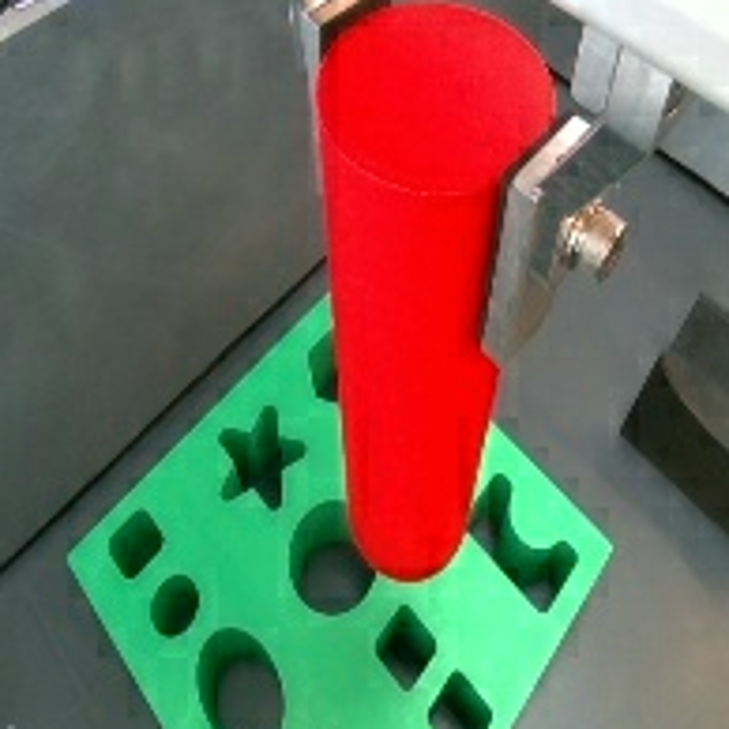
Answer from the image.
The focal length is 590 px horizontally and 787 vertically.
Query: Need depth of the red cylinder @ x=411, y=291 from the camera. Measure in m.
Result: Approximately 0.129 m
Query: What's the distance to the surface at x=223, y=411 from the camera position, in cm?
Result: Approximately 38.4 cm
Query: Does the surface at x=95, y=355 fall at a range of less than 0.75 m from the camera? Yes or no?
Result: Yes
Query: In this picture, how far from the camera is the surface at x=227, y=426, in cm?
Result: Approximately 38.1 cm
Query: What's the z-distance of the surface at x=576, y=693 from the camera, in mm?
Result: Approximately 355 mm
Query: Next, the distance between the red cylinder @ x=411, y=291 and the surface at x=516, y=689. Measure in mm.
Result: Approximately 242 mm
